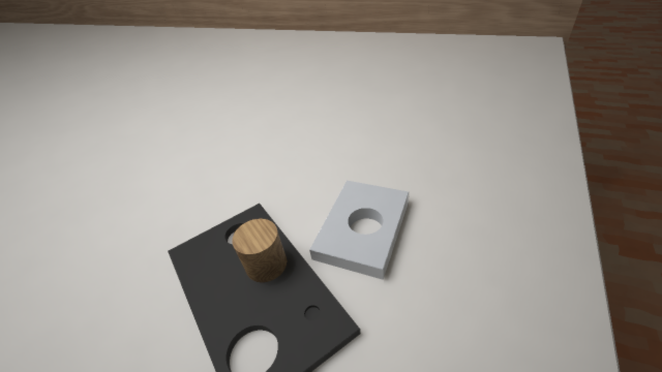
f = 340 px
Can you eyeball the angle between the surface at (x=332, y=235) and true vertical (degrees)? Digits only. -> 90
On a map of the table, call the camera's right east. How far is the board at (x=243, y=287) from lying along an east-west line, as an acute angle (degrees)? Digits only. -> 55
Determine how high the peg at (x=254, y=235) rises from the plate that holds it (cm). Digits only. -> 4.2
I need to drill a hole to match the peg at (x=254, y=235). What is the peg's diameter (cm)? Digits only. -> 3.9
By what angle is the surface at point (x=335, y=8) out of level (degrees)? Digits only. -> 90
